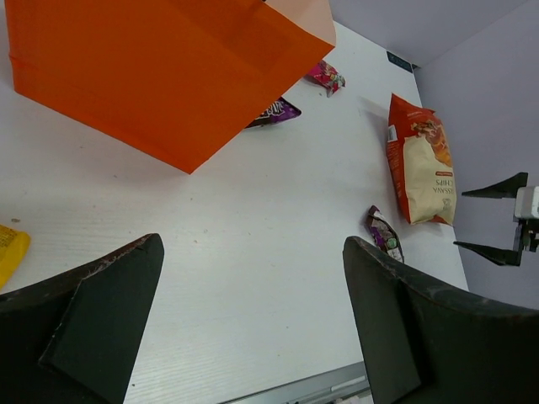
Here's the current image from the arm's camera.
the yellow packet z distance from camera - 0.302 m.
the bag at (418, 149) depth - 0.648 m.
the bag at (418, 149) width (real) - 0.119 m.
